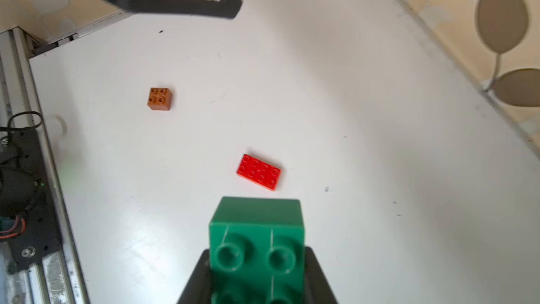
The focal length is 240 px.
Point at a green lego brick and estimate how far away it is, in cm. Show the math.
Location: (256, 228)
Edge pixels: (212, 271), (303, 271)
Span in pixels = 303 - 212 = 91 px
Real span ≈ 3.1 cm
Depth = focal length * real span / span in pixels = 240 * 3.1 / 91 = 8.2 cm
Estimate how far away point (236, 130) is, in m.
0.41
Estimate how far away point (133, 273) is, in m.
0.34
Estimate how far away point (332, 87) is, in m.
0.43
